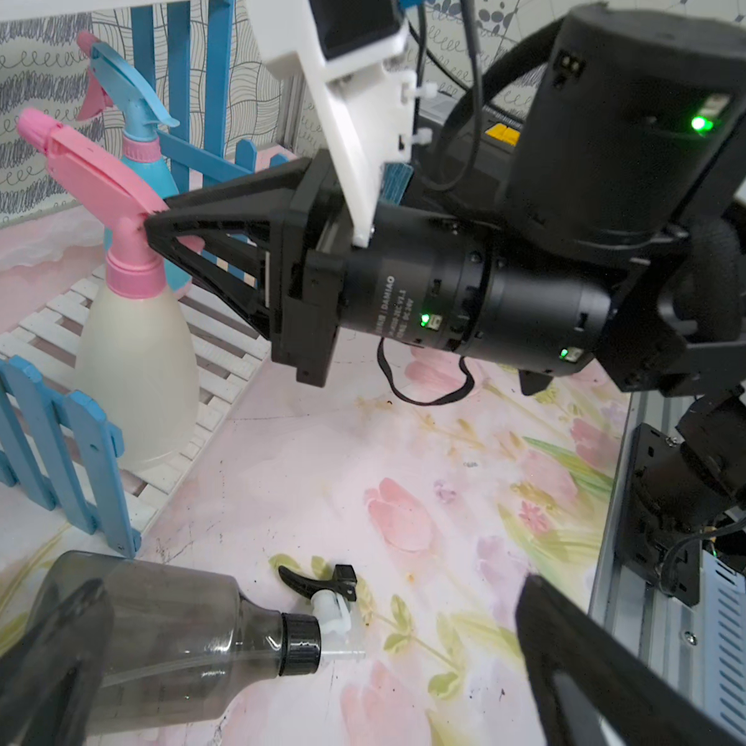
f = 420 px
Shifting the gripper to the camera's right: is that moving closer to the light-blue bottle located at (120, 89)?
no
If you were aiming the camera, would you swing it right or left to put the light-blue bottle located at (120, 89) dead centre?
left
